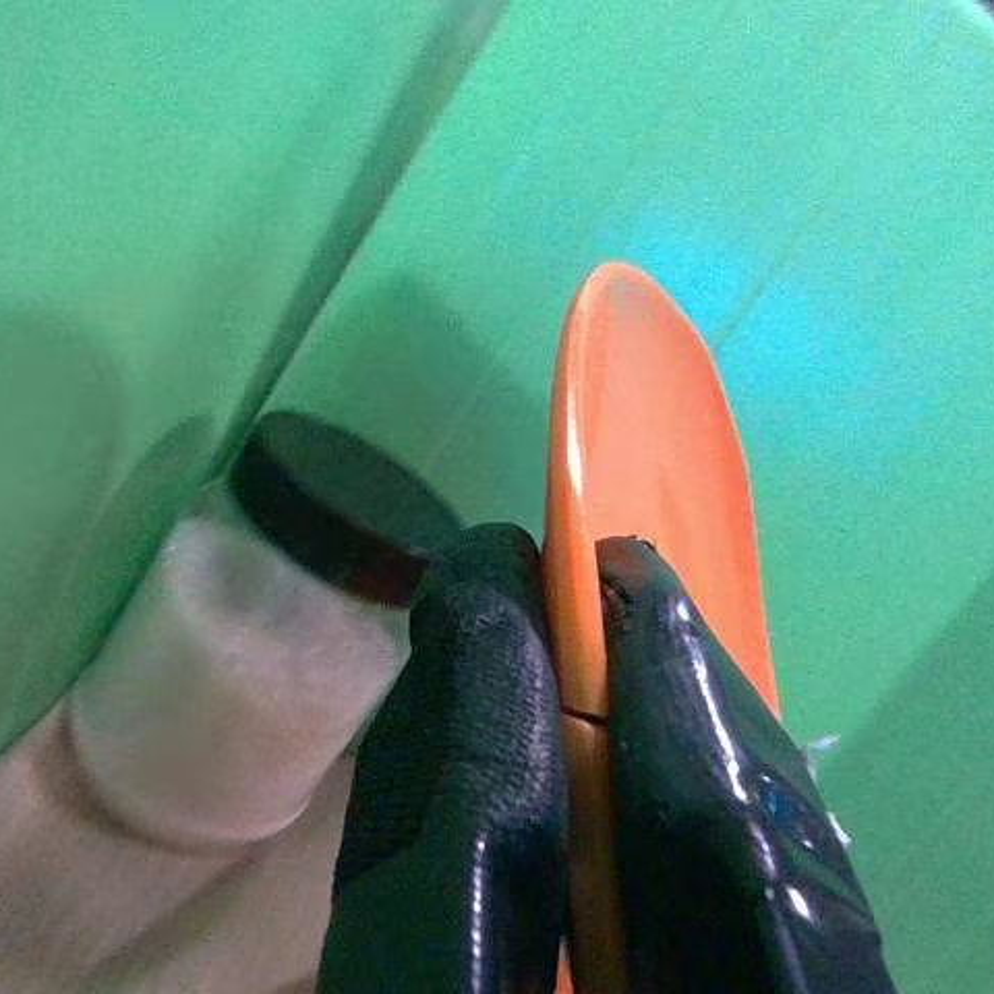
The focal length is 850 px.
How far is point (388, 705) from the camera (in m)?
0.067
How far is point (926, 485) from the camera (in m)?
0.408
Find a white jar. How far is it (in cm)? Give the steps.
Pixel: (257, 642)
Endpoints: (143, 832), (377, 453)
Size in pixels = √((377 − 143)² + (832 − 453)²) = 445 px
Actual size ≈ 17.6 cm
Depth = focal length × actual size / size in pixels = 850 × 17.6 / 445 = 33.6 cm
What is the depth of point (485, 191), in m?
0.359
